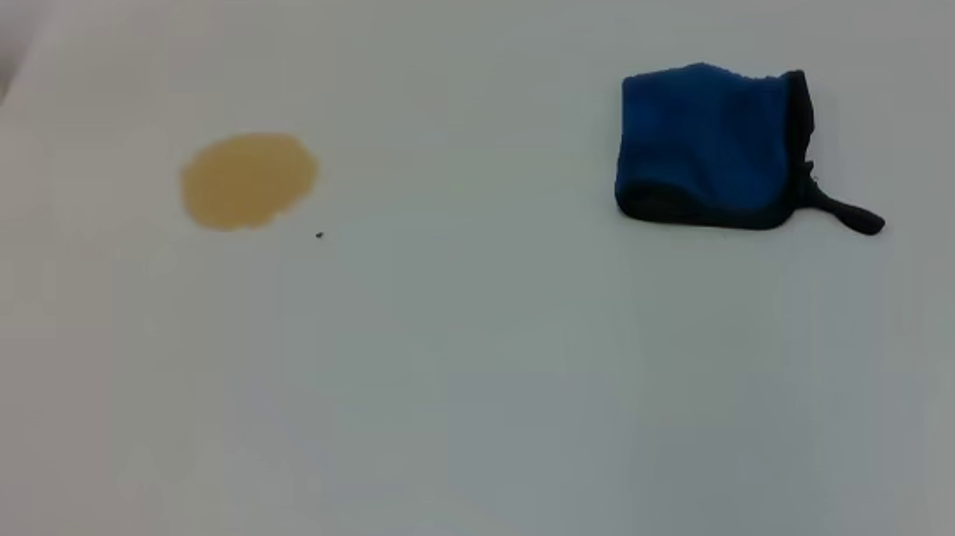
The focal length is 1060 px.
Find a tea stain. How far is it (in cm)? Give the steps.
Position in the image: (248, 180)
Edges: (183, 186), (318, 174)
Apparent size = √((318 - 183)² + (186 - 174)²) = 136 px
True size ≈ 7.7 cm
Distance = focal length · true size / apparent size = 1060 · 7.7 / 136 = 60.0 cm
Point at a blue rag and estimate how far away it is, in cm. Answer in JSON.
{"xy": [714, 144], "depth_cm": 61.4}
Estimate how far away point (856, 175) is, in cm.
61.9
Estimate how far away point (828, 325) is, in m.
0.566
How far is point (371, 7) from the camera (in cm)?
69.4
